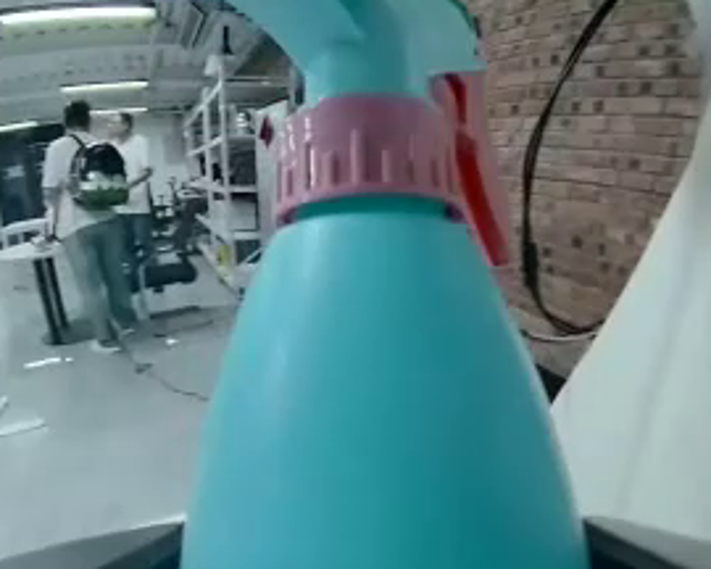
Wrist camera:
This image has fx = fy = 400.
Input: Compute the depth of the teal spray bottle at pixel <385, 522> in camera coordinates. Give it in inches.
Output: Depth: 2.1 in.
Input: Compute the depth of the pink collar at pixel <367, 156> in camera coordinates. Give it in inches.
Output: The camera is 3.0 in from the pink collar at pixel <367, 156>.
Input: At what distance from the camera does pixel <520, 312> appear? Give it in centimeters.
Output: I'd say 163.6 cm.
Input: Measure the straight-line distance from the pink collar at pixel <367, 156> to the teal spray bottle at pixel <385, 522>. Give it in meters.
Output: ~0.066 m
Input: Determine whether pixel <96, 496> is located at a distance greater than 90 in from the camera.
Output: no
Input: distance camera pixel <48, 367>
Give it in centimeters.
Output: Close to 236.1 cm.
